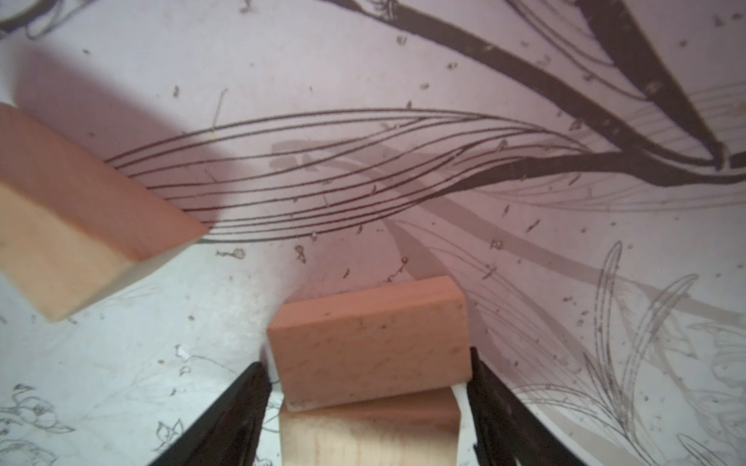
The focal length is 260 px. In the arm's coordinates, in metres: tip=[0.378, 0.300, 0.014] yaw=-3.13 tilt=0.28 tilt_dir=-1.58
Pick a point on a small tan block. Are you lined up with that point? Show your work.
Small tan block: pixel (368, 342)
Where the gripper would land: (369, 377)
Error right in the picture ≈ -0.001 m
Error up in the picture ≈ 0.021 m
Picture right, in the arm's axes = (cos(yaw), sin(yaw)) = (cos(-3.13), sin(-3.13)) = (-1.000, -0.012)
Picture up, in the arm's axes = (-sin(yaw), cos(yaw)) = (0.012, -1.000)
Move = error right · picture right + error up · picture up = -0.001 · (-1.000, -0.012) + 0.021 · (0.012, -1.000) = (0.001, -0.021) m
Goal = tip + move = (0.378, 0.300) + (0.001, -0.021) = (0.379, 0.279) m
Length of the move = √(0.001² + (-0.021)²) = 0.021 m
Lined up (within 0.02 m)? 0.021 ≥ 0.02, so no
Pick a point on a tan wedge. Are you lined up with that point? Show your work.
Tan wedge: pixel (69, 226)
Where the gripper would land: (369, 377)
Error right in the picture ≈ -0.065 m
Error up in the picture ≈ 0.057 m
Picture right, in the arm's axes = (cos(yaw), sin(yaw)) = (cos(-3.13), sin(-3.13)) = (-1.000, -0.012)
Picture up, in the arm's axes = (-sin(yaw), cos(yaw)) = (0.012, -1.000)
Move = error right · picture right + error up · picture up = -0.065 · (-1.000, -0.012) + 0.057 · (0.012, -1.000) = (0.066, -0.056) m
Goal = tip + move = (0.378, 0.300) + (0.066, -0.056) = (0.444, 0.244) m
Length of the move = √(0.066² + (-0.056)²) = 0.087 m
Lined up (within 0.02 m)? 0.087 ≥ 0.02, so no
